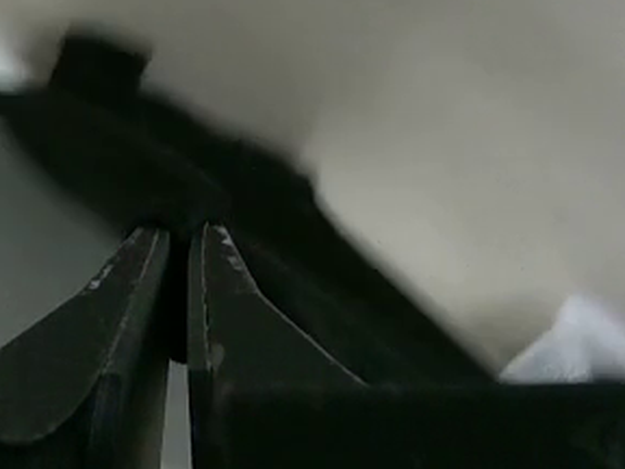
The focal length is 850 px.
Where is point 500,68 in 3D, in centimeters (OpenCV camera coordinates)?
(13.7, -12.4, 63.8)

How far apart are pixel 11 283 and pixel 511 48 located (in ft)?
1.263

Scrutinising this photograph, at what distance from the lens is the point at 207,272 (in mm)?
116

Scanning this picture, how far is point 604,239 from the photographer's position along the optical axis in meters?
0.804

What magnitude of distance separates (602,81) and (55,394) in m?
0.633

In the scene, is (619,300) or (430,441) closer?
(430,441)

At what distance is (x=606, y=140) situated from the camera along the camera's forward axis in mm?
699

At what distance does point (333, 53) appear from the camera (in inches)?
24.60

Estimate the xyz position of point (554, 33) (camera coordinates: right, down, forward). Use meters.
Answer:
(0.170, -0.143, 0.611)

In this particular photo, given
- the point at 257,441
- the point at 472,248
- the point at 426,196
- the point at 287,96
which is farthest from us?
the point at 472,248

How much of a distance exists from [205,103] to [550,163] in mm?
288

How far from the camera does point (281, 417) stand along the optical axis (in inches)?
1.33

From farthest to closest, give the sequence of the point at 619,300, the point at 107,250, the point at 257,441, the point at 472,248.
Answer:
the point at 619,300 > the point at 472,248 > the point at 107,250 > the point at 257,441

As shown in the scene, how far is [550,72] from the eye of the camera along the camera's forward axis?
64.2cm

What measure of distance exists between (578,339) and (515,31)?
1.281 ft

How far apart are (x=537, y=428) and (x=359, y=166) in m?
0.694

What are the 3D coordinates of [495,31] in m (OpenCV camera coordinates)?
(0.129, -0.145, 0.610)

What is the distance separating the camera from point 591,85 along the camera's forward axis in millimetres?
652

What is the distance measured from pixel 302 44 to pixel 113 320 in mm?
543

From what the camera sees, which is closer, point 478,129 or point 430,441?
point 430,441

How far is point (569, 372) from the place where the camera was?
85.3 centimetres

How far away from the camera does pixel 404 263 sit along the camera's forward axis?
0.838 m
